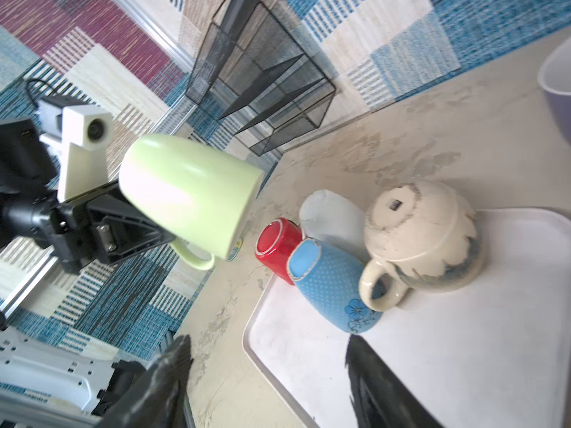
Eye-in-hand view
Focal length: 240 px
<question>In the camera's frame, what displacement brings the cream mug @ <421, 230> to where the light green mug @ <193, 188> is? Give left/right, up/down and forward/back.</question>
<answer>19.2 cm to the left; 3.2 cm up; 2.9 cm back.</answer>
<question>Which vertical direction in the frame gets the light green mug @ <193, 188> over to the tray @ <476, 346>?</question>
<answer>Down.</answer>
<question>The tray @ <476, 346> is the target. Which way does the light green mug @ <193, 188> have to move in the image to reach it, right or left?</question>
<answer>Right.</answer>
